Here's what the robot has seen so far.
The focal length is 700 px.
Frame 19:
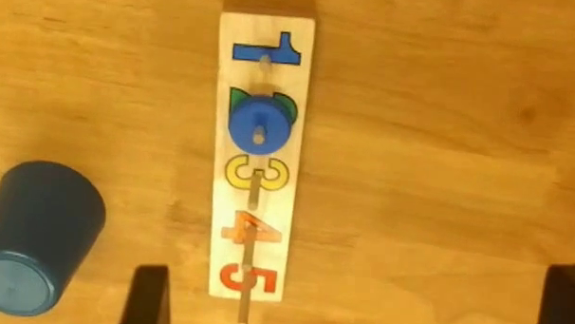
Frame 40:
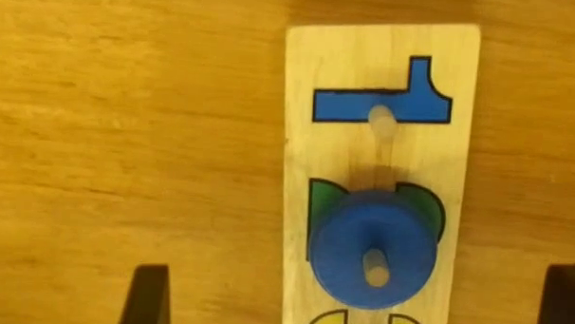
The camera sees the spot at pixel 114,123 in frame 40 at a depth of 22 centimeters.
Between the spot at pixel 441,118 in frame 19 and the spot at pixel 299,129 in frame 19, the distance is 9 centimeters.
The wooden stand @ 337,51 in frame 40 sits 20 centimeters from the camera.
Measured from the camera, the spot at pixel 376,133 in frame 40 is 20 centimeters away.
